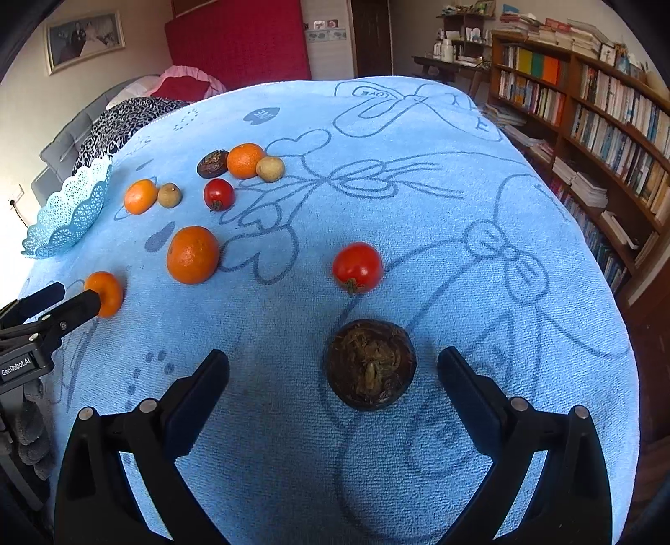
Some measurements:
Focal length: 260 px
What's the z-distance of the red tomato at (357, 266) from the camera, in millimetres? Close to 130 millimetres.
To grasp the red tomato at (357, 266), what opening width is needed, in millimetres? 27 millimetres or so.
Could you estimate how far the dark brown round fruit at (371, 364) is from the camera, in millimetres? 94 millimetres, roughly.
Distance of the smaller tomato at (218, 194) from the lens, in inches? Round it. I'd estimate 8 inches.
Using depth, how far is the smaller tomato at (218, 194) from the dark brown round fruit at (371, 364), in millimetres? Around 179 millimetres, point to point.
